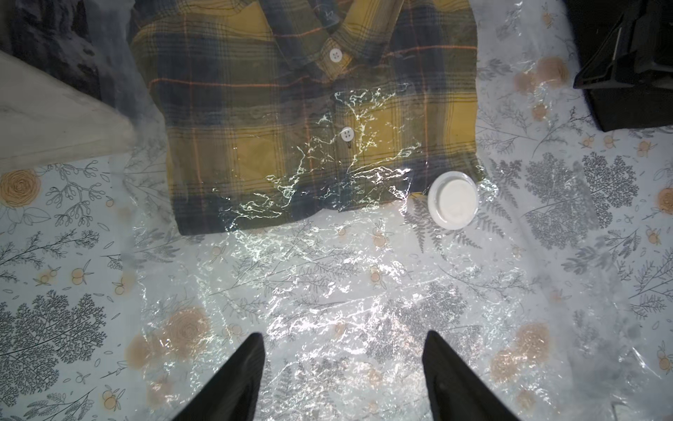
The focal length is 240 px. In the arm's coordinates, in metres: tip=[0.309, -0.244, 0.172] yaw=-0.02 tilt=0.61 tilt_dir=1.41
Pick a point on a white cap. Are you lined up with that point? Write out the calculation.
White cap: pixel (452, 195)
Where the gripper would land if lowered vertically: (325, 281)
Error right in the image ≈ 0.116 m
Error up in the image ≈ 0.077 m
Image right, in the arm's axes = (cos(yaw), sin(yaw)) = (cos(-0.02), sin(-0.02)) = (1.000, -0.020)
Image up, in the arm's axes = (-sin(yaw), cos(yaw)) = (0.020, 1.000)
Move = error right × image right + error up × image up = 0.116 × (1.000, -0.020) + 0.077 × (0.020, 1.000) = (0.118, 0.075) m
Target = tip + move = (0.309, -0.244) + (0.118, 0.075) = (0.427, -0.169) m
Length of the move = √(0.118² + 0.075²) = 0.140 m
Lined up (within 0.02 m)? 0.140 ≥ 0.02, so no
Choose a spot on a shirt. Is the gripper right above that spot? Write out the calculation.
Shirt: pixel (316, 100)
Where the gripper would land if lowered vertically: (325, 281)
Error right in the image ≈ -0.010 m
Error up in the image ≈ 0.158 m
Image right, in the arm's axes = (cos(yaw), sin(yaw)) = (cos(-0.02), sin(-0.02)) = (1.000, -0.020)
Image up, in the arm's axes = (-sin(yaw), cos(yaw)) = (0.020, 1.000)
Move = error right × image right + error up × image up = -0.010 × (1.000, -0.020) + 0.158 × (0.020, 1.000) = (-0.007, 0.158) m
Target = tip + move = (0.309, -0.244) + (-0.007, 0.158) = (0.302, -0.086) m
Length of the move = √((-0.007)² + 0.158²) = 0.158 m
Lined up (within 0.02 m)? 0.158 ≥ 0.02, so no
